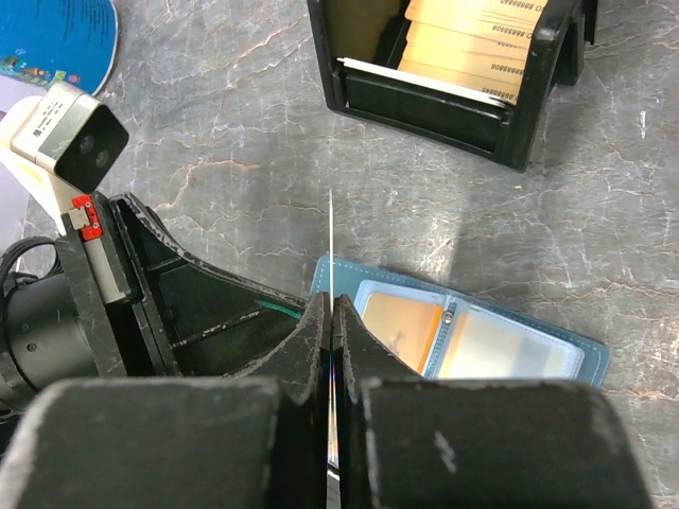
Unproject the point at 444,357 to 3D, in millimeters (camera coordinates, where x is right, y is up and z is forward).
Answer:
(61, -58, 237)

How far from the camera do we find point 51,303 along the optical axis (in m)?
0.179

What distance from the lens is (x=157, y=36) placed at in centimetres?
38.4

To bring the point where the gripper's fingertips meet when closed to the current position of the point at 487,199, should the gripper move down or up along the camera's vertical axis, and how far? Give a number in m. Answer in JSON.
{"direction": "up", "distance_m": 0.049}

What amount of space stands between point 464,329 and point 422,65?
0.517 ft

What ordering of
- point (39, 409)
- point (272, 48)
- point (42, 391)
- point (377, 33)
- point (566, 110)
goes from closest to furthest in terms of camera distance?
point (39, 409) → point (42, 391) → point (566, 110) → point (377, 33) → point (272, 48)

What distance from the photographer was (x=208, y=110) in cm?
34.5

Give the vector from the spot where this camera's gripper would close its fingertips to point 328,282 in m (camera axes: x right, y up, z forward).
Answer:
(-0.004, 0.000, 0.128)

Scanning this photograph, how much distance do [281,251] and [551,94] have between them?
193 millimetres

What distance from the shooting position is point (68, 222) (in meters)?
0.176

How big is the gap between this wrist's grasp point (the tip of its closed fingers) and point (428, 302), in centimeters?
11.0

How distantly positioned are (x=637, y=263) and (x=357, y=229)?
0.152 m

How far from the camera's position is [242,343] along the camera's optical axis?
0.204m

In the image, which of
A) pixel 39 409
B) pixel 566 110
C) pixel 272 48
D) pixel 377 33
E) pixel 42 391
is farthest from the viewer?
pixel 272 48

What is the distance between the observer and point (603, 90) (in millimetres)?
205

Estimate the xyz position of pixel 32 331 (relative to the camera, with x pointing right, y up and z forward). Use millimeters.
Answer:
(-130, -32, 175)

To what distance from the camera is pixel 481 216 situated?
232mm

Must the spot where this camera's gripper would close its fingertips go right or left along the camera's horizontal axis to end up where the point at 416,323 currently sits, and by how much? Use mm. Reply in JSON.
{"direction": "right", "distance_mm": 49}

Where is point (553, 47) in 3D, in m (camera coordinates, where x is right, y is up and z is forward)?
(0.078, 0.076, 0.150)

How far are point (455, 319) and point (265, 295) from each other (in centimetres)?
10.8

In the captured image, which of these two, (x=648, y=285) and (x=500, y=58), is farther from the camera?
(x=500, y=58)

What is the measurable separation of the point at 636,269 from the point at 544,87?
0.101 meters

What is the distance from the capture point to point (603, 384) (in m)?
0.200

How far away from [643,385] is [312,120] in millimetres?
245

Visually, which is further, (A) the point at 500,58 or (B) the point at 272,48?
(B) the point at 272,48

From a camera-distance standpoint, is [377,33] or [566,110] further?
[377,33]

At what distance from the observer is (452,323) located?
0.237m
